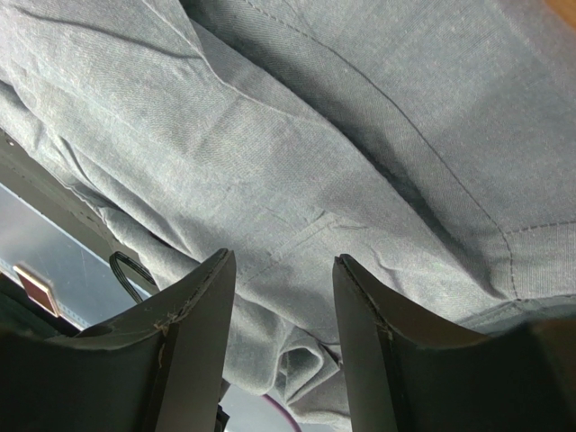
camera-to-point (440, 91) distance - 135mm.
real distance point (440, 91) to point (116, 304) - 514mm.
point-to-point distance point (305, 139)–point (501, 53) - 81mm.
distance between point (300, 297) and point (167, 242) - 119mm.
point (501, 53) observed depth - 114mm.
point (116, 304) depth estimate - 527mm.
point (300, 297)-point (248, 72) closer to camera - Point (248, 72).
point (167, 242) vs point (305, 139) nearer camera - Point (305, 139).
